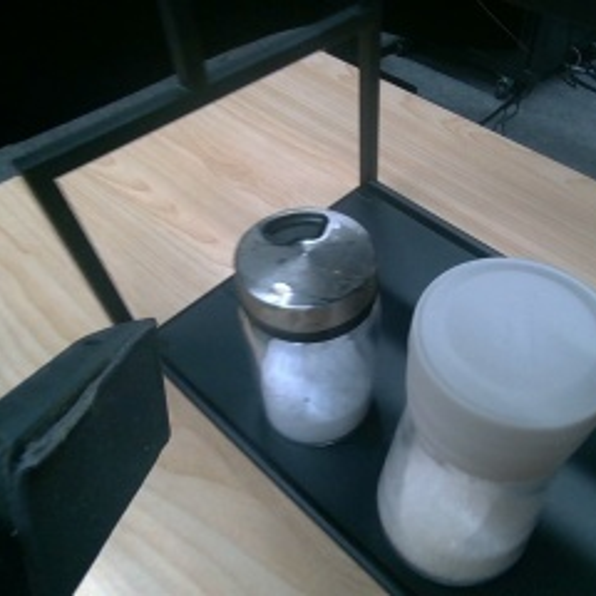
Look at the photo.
**Question:** Estimate the distance from the camera to the white-capped jar located at <505, 410>. Use centimeters. Format: JSON
**Answer:** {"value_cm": 12.6}

**Question:** Can I get the width of the white-capped jar located at <505, 410>, in centimeters? Format: JSON
**Answer:** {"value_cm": 4.8}

